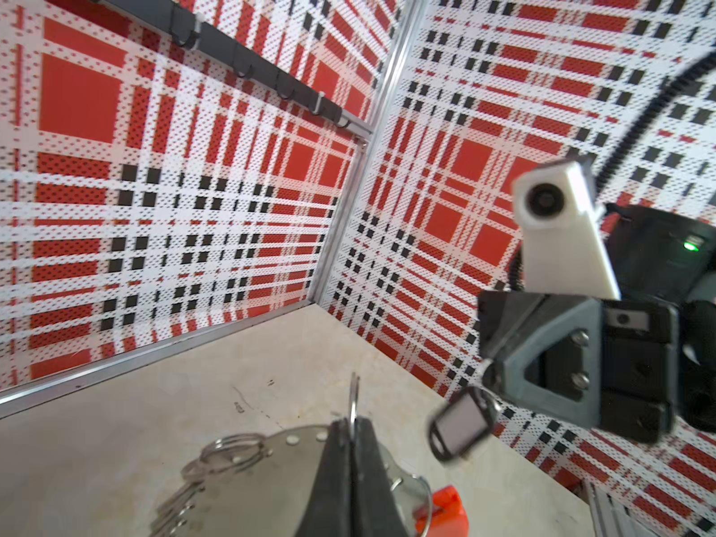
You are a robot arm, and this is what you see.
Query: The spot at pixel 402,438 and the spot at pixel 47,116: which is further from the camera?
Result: The spot at pixel 402,438 is more distant.
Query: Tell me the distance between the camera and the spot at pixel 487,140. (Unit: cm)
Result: It's roughly 65.8 centimeters from the lens.
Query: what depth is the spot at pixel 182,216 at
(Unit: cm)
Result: I'd say 48.8 centimeters.
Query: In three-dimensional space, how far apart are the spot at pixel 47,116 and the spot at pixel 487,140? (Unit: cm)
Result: I get 70.9 centimeters.
